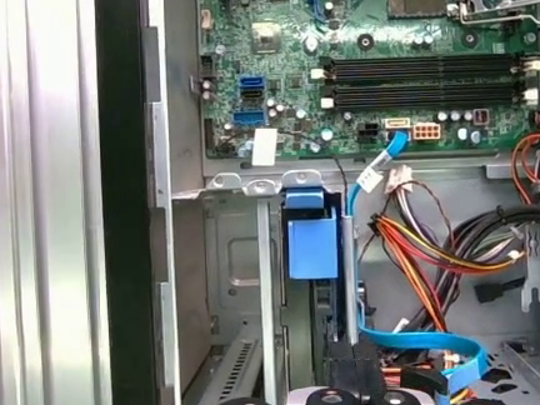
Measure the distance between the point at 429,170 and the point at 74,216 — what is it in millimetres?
274

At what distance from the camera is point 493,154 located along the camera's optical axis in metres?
0.353

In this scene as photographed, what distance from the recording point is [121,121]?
8.28 inches

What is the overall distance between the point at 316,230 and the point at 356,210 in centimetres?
15.2

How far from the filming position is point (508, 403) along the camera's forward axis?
28.6cm

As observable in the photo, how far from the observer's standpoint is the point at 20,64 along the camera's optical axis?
1.292 ft

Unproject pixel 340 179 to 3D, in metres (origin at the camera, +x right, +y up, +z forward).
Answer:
(0.053, 0.017, 0.364)

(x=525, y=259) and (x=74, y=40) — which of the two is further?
(x=74, y=40)

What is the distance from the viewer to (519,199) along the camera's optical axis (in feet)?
1.160

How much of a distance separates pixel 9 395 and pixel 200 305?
0.183 meters

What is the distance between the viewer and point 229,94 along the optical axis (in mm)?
361

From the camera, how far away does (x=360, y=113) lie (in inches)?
13.85

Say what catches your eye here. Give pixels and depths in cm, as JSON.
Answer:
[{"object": "blue rail", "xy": [310, 241], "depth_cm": 22.1}]

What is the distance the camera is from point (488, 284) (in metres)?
0.363

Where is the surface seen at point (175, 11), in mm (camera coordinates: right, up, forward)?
(-60, 123, 318)

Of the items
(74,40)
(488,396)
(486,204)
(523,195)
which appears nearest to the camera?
(488,396)

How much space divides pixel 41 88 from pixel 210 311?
216 mm

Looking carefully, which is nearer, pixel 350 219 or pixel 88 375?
pixel 350 219
